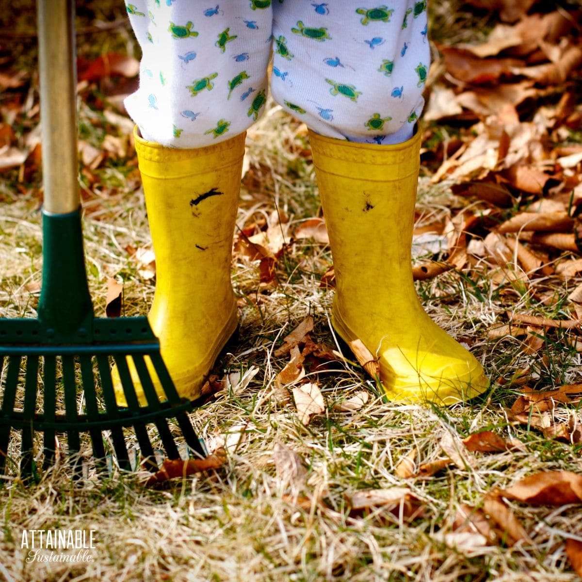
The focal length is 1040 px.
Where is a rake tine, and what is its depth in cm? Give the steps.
Pixel: (29, 414)
Endpoints: (26, 474), (32, 355)
Size in pixels = √((32 - 26)² + (474 - 355)²) = 119 px
Physical size ≈ 8.4 cm
Depth = focal length × physical size / size in pixels = 1040 × 8.4 / 119 = 73.4 cm
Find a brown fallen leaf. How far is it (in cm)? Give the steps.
Pixel: (476, 65)
Endpoints: (443, 59), (514, 73)
Size in pixels = √((514 - 443)² + (73 - 59)²) = 72 px
Physical size ≈ 8.9 cm
Depth = focal length × physical size / size in pixels = 1040 × 8.9 / 72 = 128.6 cm
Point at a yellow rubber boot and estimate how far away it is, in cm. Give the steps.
Pixel: (386, 271)
Endpoints: (342, 140), (428, 399)
Size in pixels = √((428 - 342)² + (399 - 140)²) = 273 px
Physical size ≈ 20.9 cm
Depth = focal length × physical size / size in pixels = 1040 × 20.9 / 273 = 79.6 cm
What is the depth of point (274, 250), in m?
0.987
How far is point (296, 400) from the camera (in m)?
0.791
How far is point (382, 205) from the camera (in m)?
0.781
